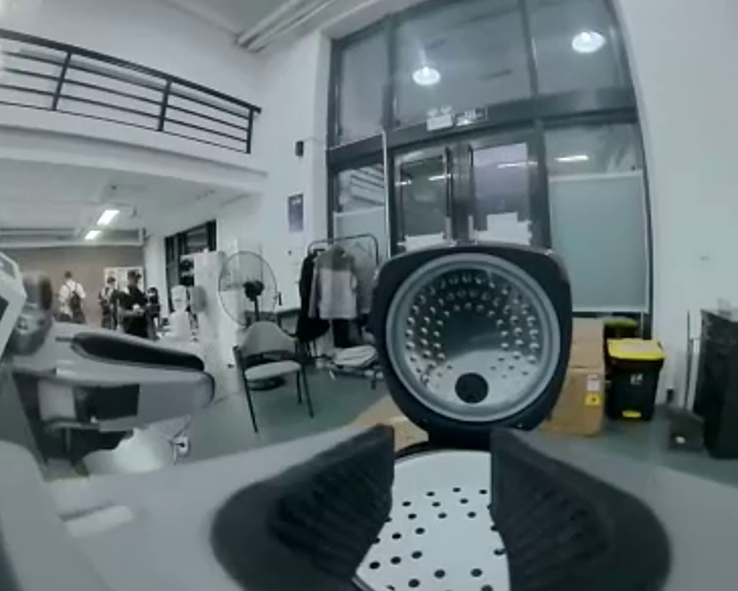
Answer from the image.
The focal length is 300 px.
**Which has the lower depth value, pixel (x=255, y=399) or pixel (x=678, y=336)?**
Pixel (x=678, y=336) is nearer.

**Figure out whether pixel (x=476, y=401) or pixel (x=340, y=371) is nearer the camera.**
Pixel (x=476, y=401).

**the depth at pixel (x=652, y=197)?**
The camera is 1.70 metres from pixel (x=652, y=197).

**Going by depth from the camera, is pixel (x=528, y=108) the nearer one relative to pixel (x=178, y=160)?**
yes

